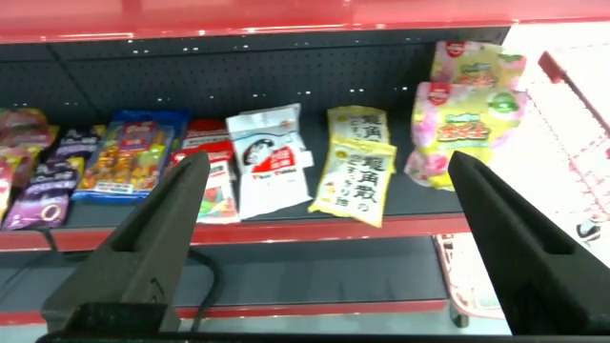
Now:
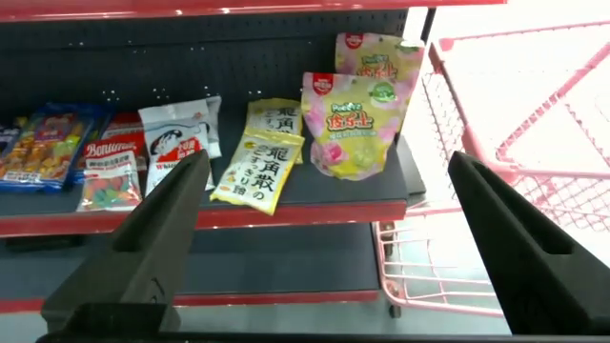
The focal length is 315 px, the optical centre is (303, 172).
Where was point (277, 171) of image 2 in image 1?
[377, 181]
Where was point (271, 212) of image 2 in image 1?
[378, 224]
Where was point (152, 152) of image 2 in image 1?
[246, 162]
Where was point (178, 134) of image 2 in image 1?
[270, 144]
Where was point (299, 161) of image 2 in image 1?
[393, 171]
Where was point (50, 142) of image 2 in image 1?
[135, 151]
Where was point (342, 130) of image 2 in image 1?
[453, 140]
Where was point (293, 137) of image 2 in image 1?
[383, 147]
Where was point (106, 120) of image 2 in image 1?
[183, 127]
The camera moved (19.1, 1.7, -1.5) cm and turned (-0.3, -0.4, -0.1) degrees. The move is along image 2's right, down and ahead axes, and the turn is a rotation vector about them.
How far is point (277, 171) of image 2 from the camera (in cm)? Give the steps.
Same point in image 1: (377, 181)
Lens distortion: small
Without the rotation = (377, 181) rotated by (0.3, 0.4, 0.1) degrees = (379, 179)
Disparity in x = 379 - 277 = 102 px
Pixels from centre = 379 - 303 = 76 px
Depth = (focal length × move right - pixels from centre × move ahead) / disparity = (315 × 19.1 - 76 × (-1.5)) / 102 = (6016.5 - (-114)) / 102 = 6130.5 / 102 = 60.1 cm
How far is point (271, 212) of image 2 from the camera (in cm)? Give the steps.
Same point in image 1: (378, 224)
Lens distortion: small
Without the rotation = (378, 224) rotated by (0.3, 0.4, 0.1) degrees = (380, 223)
Disparity in x = 380 - 271 = 109 px
Pixels from centre = 380 - 303 = 77 px
Depth = (focal length × move right - pixels from centre × move ahead) / disparity = (315 × 19.1 - 77 × (-1.5)) / 109 = (6016.5 - (-115.5)) / 109 = 6132 / 109 = 56.3 cm
